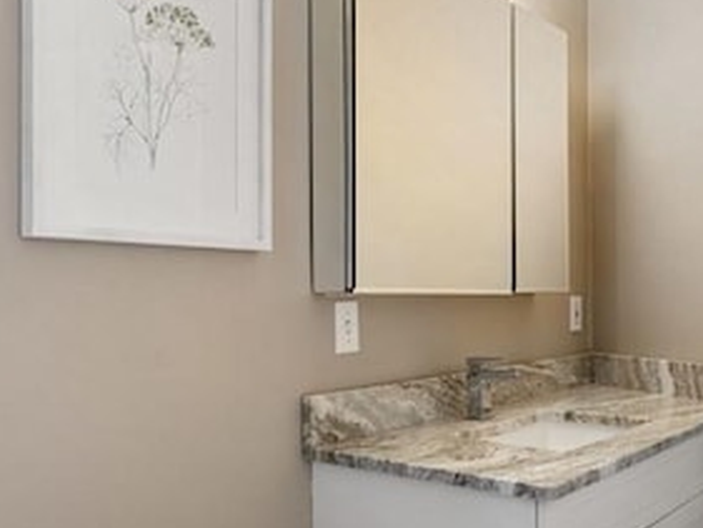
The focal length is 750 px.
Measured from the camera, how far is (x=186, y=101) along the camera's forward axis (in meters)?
1.37

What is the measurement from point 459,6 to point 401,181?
0.48 m

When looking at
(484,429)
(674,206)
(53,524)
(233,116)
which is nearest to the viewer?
(53,524)

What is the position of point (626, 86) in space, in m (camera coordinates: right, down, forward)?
(0.86, -0.55, 2.29)

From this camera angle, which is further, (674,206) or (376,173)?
(674,206)

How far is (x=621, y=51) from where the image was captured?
2312mm

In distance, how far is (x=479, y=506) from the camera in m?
1.25

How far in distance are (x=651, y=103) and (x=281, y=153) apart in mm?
1263

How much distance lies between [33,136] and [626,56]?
1776mm

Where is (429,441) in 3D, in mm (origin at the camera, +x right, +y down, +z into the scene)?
(168, 377, 1559)

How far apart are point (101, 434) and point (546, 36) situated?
155cm

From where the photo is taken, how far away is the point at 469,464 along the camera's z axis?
133 cm

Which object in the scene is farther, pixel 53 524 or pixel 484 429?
pixel 484 429

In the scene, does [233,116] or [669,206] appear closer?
[233,116]

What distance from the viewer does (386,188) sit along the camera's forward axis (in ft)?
5.32

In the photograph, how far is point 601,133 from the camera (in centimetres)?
237

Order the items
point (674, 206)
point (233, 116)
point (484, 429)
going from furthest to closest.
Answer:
point (674, 206)
point (484, 429)
point (233, 116)

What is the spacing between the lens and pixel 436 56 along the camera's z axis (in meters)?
1.76

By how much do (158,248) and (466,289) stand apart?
766mm

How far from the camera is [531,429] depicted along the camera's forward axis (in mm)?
1836

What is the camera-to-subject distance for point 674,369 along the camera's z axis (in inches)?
82.2

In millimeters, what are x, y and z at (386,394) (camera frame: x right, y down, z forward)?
(85, 294, 1678)

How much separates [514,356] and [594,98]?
3.01 ft
